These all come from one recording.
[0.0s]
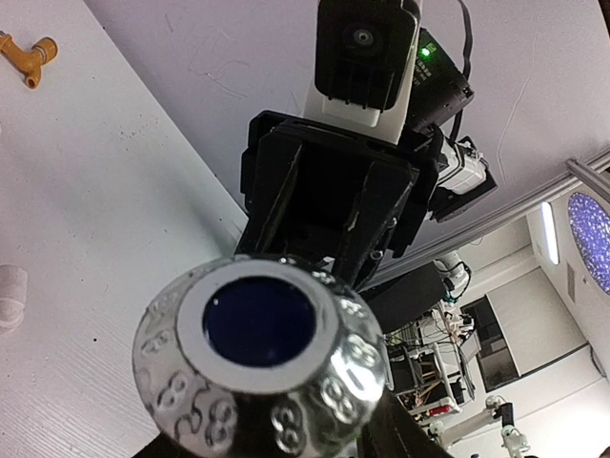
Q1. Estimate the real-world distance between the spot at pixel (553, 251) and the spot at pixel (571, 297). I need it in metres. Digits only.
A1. 0.777

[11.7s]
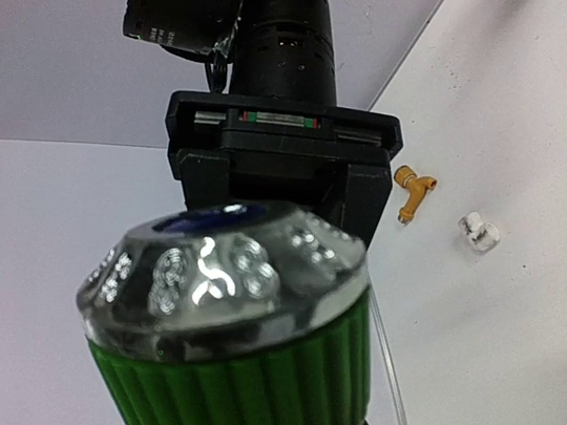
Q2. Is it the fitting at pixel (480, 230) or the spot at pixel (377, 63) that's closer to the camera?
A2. fitting at pixel (480, 230)

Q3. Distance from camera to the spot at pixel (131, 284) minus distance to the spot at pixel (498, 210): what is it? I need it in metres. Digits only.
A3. -0.411

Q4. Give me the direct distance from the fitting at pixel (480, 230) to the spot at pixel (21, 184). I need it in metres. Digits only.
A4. 0.878

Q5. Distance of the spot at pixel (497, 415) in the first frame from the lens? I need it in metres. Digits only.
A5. 0.720

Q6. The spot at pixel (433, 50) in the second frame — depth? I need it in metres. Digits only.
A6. 0.587

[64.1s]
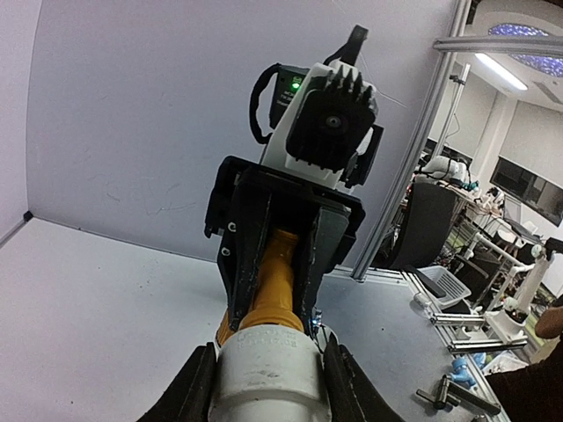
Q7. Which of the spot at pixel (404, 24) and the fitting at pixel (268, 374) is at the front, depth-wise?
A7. fitting at pixel (268, 374)

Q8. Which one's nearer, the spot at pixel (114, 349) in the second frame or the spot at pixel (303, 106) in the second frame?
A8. spot at pixel (114, 349) in the second frame

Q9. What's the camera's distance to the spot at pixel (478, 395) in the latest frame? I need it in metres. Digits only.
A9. 0.516

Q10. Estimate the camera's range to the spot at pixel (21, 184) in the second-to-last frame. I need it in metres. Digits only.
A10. 0.636

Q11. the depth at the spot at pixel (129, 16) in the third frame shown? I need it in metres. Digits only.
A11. 0.540

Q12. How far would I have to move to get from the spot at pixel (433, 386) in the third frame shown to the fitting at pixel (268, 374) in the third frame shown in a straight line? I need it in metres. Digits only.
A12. 0.707

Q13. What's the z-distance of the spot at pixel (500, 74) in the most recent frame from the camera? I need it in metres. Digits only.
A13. 3.262

